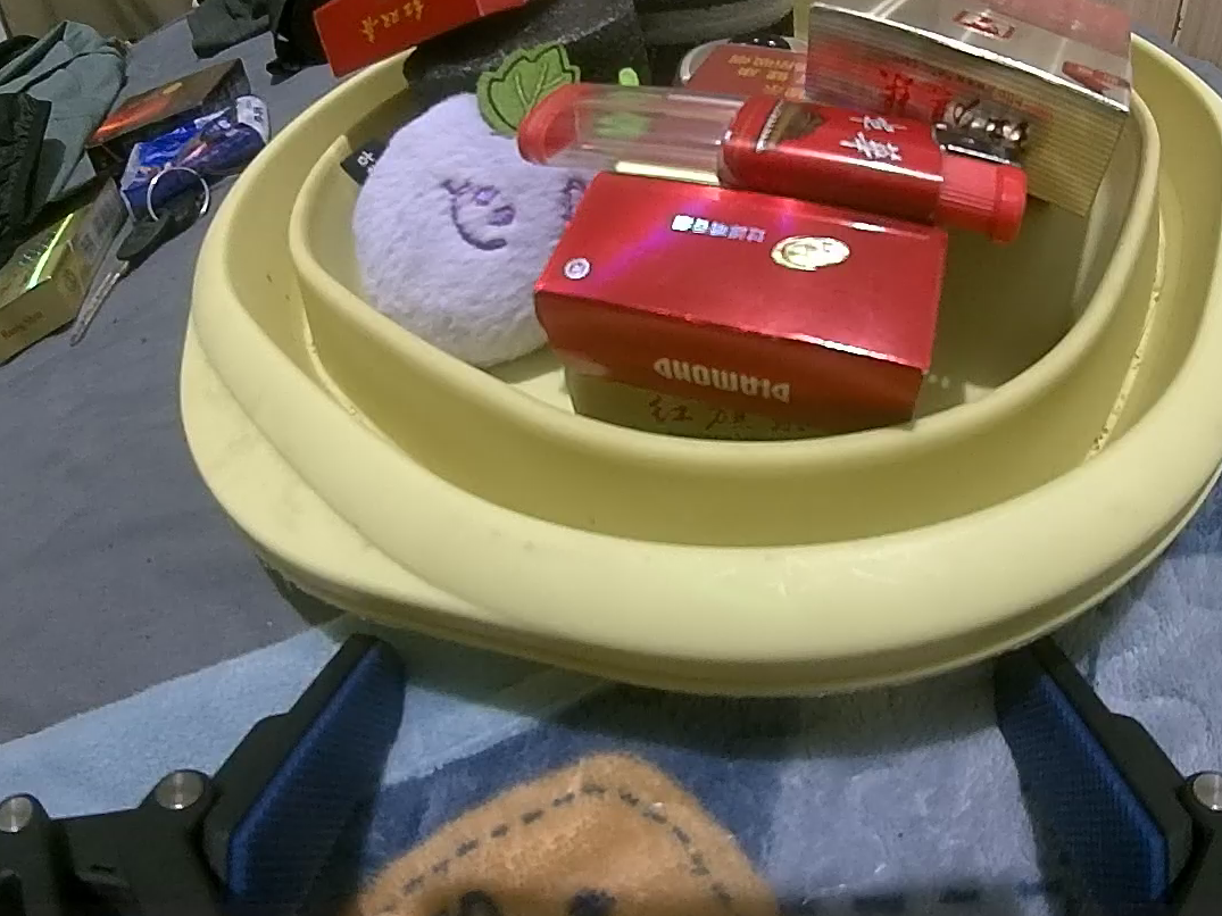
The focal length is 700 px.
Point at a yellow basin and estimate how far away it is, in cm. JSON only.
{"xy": [427, 491], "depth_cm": 8.6}
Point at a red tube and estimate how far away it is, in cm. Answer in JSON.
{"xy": [788, 148], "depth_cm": 9.4}
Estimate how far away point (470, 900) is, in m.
0.083
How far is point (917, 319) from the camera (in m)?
0.086
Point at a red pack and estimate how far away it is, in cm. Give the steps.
Pixel: (749, 301)
Edges: (549, 263), (934, 341)
Apparent size = √((934 − 549)² + (341 − 263)²) = 393 px
True size ≈ 5.4 cm
Distance from the camera = focal length × true size ÷ apparent size = 700 × 5.4 ÷ 393 = 9.6 cm
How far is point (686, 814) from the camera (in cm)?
9.1
